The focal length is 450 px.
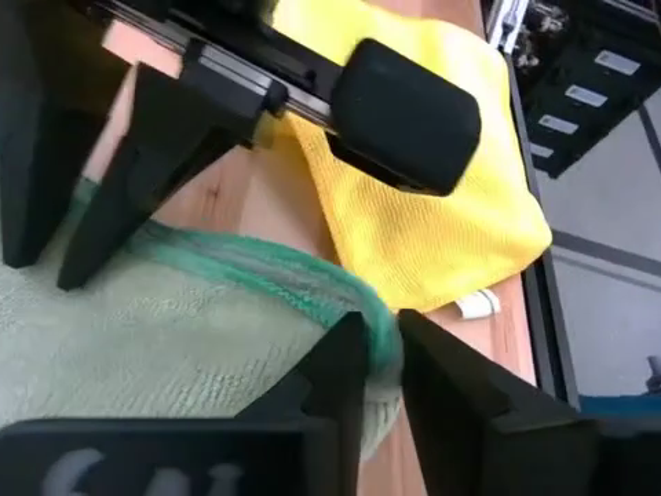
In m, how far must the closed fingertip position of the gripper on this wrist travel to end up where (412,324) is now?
0.015

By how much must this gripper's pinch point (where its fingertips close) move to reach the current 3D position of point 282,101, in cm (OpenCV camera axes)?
(-2.5, -6.0, 1.2)

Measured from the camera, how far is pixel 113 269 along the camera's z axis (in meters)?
0.153

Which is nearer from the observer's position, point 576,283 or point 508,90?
point 508,90

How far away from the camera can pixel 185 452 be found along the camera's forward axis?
36 millimetres

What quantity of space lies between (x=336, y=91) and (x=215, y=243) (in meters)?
0.070

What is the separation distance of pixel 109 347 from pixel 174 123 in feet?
0.232

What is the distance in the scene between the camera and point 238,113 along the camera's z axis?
11.1cm

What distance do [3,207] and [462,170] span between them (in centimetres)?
13.1

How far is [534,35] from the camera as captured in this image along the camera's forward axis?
0.443 m

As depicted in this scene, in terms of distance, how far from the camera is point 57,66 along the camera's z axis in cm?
11.9

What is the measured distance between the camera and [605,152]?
1850 millimetres

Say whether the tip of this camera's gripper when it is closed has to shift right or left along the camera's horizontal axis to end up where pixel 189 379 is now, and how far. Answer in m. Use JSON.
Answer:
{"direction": "left", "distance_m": 0.053}

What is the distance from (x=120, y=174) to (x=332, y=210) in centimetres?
9.2

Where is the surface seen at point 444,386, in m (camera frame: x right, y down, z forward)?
(0.018, 0.022, 0.071)

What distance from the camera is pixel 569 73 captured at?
457 mm

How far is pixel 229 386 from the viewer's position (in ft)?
0.425

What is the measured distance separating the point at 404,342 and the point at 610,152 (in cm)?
216.7

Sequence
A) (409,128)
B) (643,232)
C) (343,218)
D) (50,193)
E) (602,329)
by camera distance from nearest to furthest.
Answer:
(409,128)
(50,193)
(343,218)
(602,329)
(643,232)

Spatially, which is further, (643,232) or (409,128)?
(643,232)

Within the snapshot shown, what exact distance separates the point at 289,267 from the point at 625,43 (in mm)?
461

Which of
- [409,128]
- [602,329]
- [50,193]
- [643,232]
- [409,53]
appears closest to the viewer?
[409,128]

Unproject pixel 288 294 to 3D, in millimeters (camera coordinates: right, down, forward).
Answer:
(-13, 15, 143)

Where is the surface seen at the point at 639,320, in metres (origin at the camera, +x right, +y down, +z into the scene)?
(0.982, 0.230, 1.385)

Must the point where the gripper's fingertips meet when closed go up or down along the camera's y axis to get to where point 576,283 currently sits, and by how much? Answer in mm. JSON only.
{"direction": "down", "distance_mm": 91}

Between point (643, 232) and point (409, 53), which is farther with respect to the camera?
point (643, 232)

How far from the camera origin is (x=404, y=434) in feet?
0.542
